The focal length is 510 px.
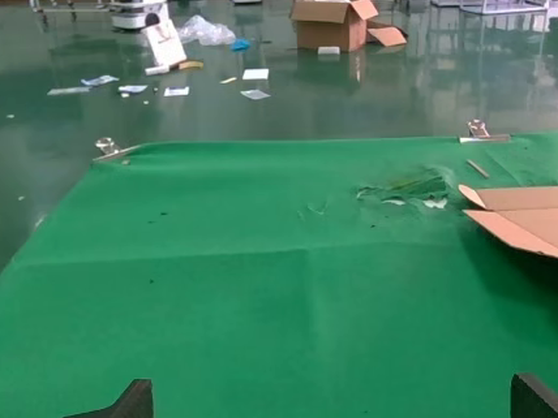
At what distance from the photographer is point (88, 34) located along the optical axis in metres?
4.74

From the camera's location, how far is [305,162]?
0.71 m

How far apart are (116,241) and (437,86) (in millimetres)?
3015

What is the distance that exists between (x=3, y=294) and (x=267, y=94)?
9.321 ft

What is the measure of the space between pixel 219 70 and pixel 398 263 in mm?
3369

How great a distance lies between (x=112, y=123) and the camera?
9.601 feet

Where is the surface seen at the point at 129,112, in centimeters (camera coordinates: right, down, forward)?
(-87.9, -57.4, 306.1)

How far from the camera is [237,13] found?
5131mm

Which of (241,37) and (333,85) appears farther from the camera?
(241,37)

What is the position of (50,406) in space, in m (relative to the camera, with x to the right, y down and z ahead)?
(-0.160, 0.138, 0.377)

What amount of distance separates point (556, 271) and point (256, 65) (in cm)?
345.4

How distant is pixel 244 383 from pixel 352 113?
2638 millimetres

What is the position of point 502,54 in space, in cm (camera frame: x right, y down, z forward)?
(171.2, -118.6, 373.3)

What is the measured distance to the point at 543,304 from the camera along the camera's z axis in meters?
0.43

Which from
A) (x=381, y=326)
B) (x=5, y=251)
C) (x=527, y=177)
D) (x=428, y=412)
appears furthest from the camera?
(x=5, y=251)

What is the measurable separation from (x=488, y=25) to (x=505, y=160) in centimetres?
435.6

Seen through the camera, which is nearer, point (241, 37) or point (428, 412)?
point (428, 412)

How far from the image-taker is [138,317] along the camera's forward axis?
17.88 inches

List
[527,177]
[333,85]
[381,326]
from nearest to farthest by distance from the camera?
[381,326] → [527,177] → [333,85]

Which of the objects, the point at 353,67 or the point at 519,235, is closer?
the point at 519,235

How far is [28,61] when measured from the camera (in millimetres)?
3989

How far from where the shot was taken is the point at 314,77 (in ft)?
11.30

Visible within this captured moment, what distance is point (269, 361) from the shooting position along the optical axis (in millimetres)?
400
